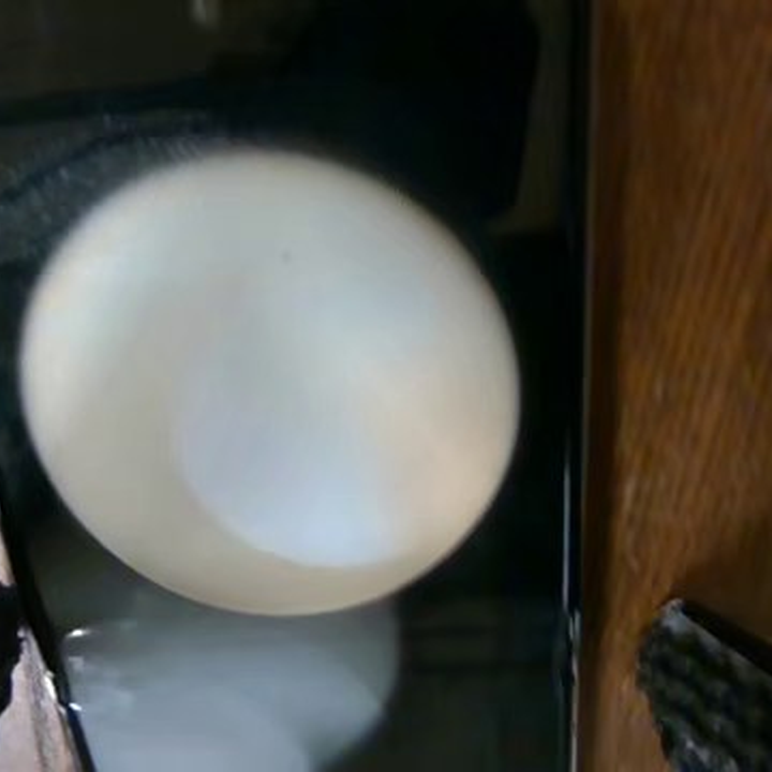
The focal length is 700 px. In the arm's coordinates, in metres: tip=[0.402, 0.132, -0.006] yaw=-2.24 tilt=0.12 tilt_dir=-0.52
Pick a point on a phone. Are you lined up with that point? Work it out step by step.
Phone: pixel (35, 97)
Spot straight below the gripper: (337, 633)
Gap right in the picture ≈ -0.032 m
Gap up in the picture ≈ 0.068 m
Picture right, in the arm's axes = (cos(yaw), sin(yaw)) = (cos(-2.24), sin(-2.24)) = (-0.620, -0.784)
Picture up, in the arm's axes = (-sin(yaw), cos(yaw)) = (0.784, -0.620)
Move = gap right × picture right + gap up × picture up = -0.032 × (-0.620, -0.784) + 0.068 × (0.784, -0.620) = (0.073, -0.017) m
Goal = tip + move = (0.402, 0.132) + (0.073, -0.017) = (0.475, 0.115) m
Length of the move = √(0.073² + (-0.017)²) = 0.075 m
Lined up (within 0.02 m)? 0.075 ≥ 0.02, so no
